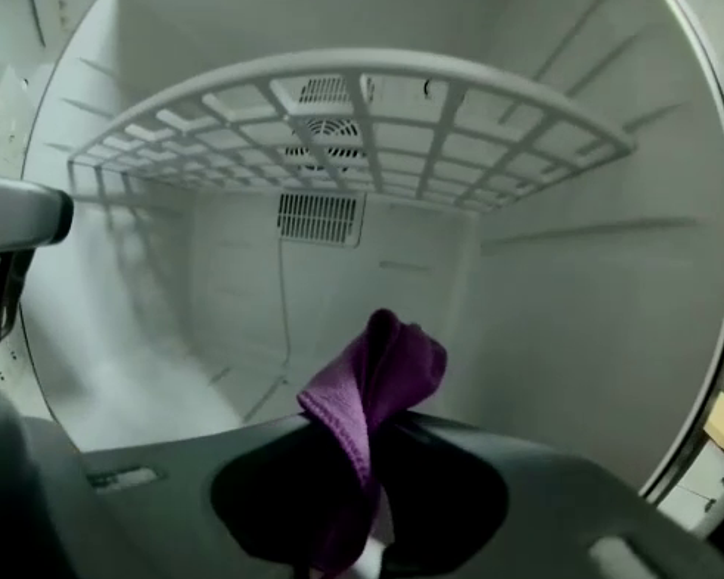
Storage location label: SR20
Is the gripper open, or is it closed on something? Closed on something
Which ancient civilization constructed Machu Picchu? The Inca civilization
Is the surface at (204, 326) further back in the scene than the purple cloth @ (376, 388)? Yes.
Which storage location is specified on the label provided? The specified storage location is SR20.
From the camera's point of view, is the surface at (282, 95) more than 5 cm away? Yes.
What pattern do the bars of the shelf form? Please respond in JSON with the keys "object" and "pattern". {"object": "shelf", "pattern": "grid"}
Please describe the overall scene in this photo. The photo shows the pale interior of what appears to be an empty refrigerator or freezer compartment, with a grid-like shelf across the upper part and vents in the back wall. In the foreground, the dark jaws of a gripper hold a bunched purple cloth.
Find the distance between the surface at (254, 318) and the camera. (Unit: centimetres) Reply in plain English. It's 25.3 cm away.
